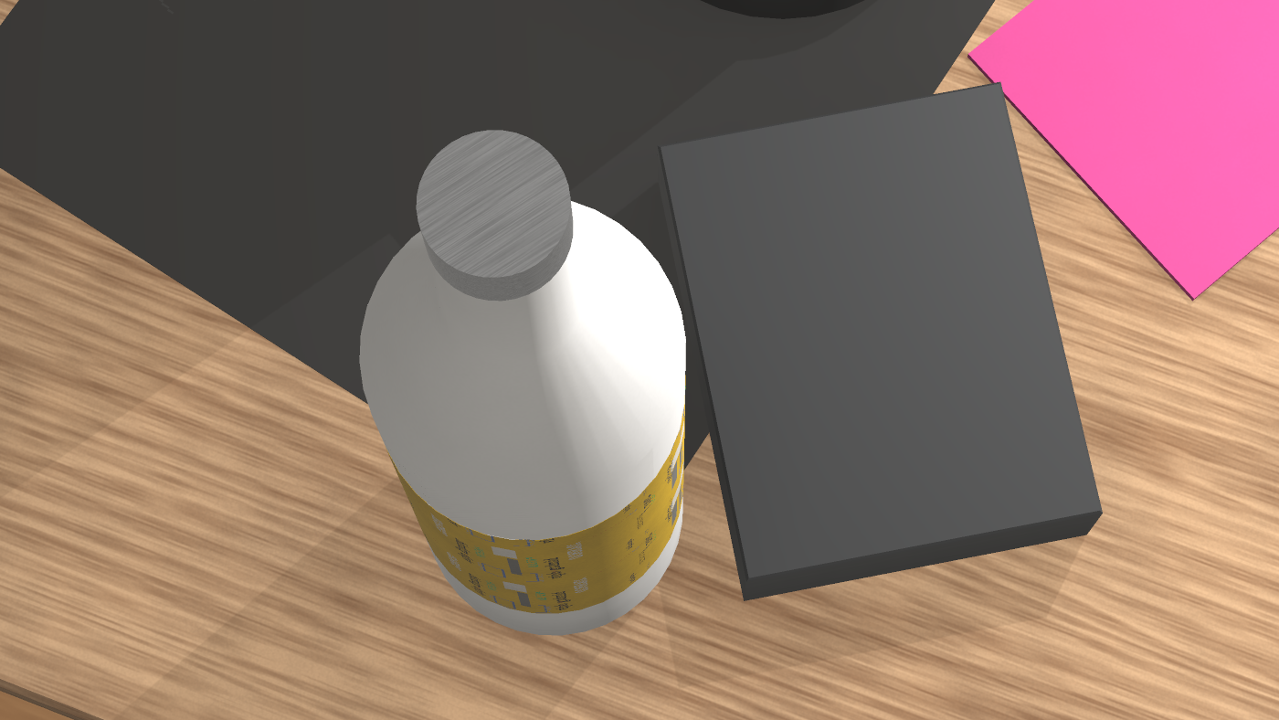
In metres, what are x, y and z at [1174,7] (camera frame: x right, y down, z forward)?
(0.164, -0.108, 0.891)

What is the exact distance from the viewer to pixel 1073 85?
88.5cm

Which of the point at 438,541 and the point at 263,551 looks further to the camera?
the point at 263,551

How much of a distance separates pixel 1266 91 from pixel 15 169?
0.381 m

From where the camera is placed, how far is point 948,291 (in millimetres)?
836

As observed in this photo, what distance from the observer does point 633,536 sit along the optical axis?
0.747m

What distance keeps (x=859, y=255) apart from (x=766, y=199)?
0.104ft

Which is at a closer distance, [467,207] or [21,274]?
[467,207]

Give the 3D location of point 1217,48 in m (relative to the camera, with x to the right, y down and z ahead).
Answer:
(0.176, -0.095, 0.887)

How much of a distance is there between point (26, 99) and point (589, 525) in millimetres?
284

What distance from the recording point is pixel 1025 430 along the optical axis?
82.6 cm

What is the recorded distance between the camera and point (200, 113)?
0.888 m

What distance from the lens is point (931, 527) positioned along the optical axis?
0.819 metres

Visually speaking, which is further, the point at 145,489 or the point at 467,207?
the point at 145,489

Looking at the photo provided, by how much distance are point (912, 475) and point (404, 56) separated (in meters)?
0.207

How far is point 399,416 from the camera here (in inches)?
26.00

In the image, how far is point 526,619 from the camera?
0.824 metres
